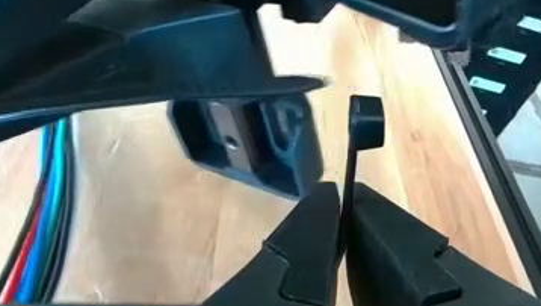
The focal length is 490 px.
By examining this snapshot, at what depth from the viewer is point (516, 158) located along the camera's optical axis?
1.785 meters

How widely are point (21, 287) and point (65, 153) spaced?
5.8 centimetres

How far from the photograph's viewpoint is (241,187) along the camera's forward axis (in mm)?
210

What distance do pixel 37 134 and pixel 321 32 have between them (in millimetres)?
194

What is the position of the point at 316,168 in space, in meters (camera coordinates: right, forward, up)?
(0.016, 0.164, -0.005)

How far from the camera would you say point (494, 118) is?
584 millimetres

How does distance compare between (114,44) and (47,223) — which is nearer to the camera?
(114,44)

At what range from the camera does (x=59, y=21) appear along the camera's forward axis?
92mm

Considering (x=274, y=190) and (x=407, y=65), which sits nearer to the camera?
(x=274, y=190)

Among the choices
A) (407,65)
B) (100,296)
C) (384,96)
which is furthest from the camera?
(407,65)

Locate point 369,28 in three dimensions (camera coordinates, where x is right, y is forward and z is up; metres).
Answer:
(0.073, 0.351, 0.092)

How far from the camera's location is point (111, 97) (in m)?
0.106

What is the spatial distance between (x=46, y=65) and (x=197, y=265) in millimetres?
103

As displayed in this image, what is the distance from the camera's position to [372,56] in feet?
1.058

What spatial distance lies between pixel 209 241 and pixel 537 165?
190.7cm

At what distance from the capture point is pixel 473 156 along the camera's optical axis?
0.888ft

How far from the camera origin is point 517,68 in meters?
0.542

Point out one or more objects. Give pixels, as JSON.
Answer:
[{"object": "zip tie", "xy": [366, 128]}]
